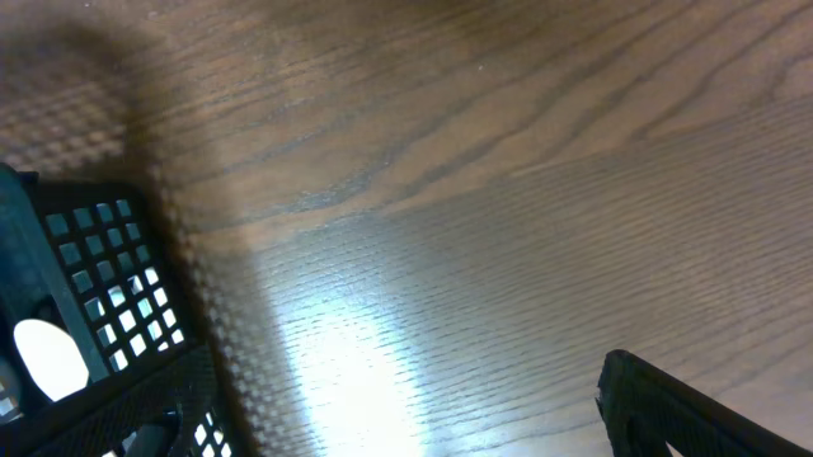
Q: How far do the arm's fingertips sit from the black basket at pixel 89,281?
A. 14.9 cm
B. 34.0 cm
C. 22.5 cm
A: A. 14.9 cm
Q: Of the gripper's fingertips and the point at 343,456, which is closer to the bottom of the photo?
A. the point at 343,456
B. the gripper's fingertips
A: A. the point at 343,456
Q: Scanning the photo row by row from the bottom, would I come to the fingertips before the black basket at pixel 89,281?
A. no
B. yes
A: B. yes
